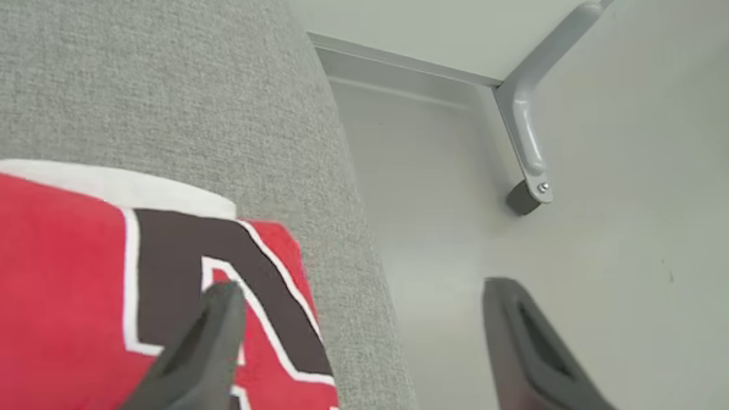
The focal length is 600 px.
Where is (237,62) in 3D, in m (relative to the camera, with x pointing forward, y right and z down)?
(0.274, -0.057, -0.064)

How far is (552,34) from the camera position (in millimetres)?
909

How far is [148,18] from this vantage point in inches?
10.12

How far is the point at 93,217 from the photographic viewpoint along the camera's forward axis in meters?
0.155

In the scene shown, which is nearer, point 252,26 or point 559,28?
point 252,26

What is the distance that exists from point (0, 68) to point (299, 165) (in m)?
0.115

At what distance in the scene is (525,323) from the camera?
0.312ft

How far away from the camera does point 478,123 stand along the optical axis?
963 mm

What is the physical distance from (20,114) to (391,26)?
2.205ft

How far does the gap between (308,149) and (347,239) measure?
0.154ft

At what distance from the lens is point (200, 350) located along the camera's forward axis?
8.7 centimetres

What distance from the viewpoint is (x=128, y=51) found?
0.238m

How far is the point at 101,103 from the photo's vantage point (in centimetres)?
21.6

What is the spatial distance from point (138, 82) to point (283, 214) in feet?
0.247

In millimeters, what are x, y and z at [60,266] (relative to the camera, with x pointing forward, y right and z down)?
(142, -74, 15)
